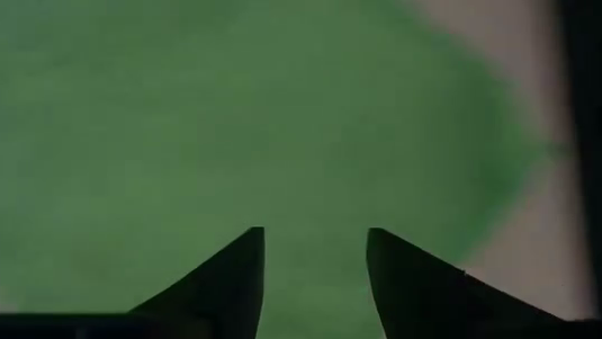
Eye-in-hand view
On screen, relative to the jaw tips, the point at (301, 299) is lower.
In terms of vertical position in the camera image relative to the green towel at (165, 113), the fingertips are further down.
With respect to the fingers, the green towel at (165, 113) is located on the left.
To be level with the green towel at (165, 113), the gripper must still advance 5.5 centimetres.
